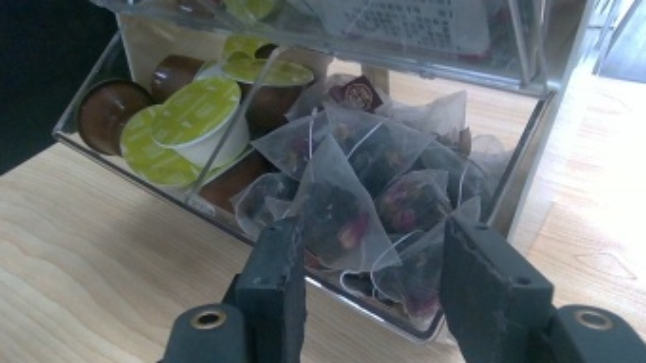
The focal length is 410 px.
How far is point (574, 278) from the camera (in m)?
0.229
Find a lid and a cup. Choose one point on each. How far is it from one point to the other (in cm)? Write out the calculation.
Lid: pixel (196, 113), depth ≈ 21.6 cm
Cup: pixel (116, 97), depth ≈ 25.9 cm
Offset across the image ≈ 6.9 cm
Depth offset = 25.9 − 21.6 = 4.3 cm
Straight-line distance = √(offset across the image² + depth offset²) = √(6.9² + 4.3²) = 8.1 cm
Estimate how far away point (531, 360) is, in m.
0.072
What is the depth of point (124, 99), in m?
0.260
